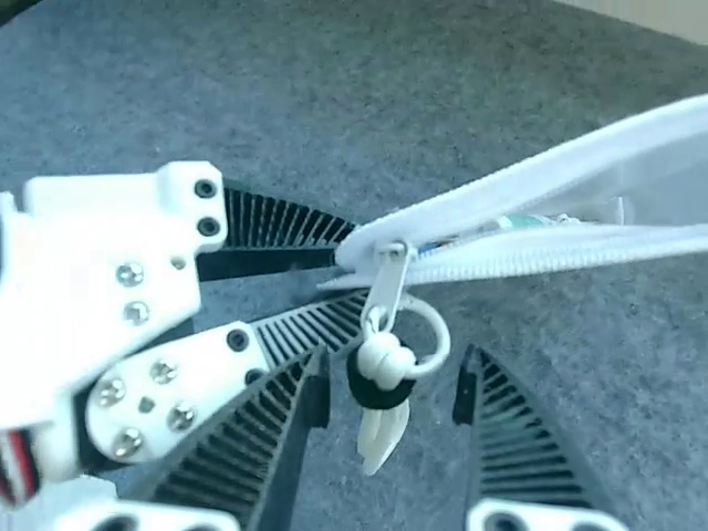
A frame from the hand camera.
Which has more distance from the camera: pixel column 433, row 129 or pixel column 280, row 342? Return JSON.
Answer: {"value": "pixel column 433, row 129"}
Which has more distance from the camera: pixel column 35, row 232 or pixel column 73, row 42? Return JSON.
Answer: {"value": "pixel column 73, row 42"}
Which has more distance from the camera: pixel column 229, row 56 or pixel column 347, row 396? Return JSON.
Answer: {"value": "pixel column 229, row 56"}
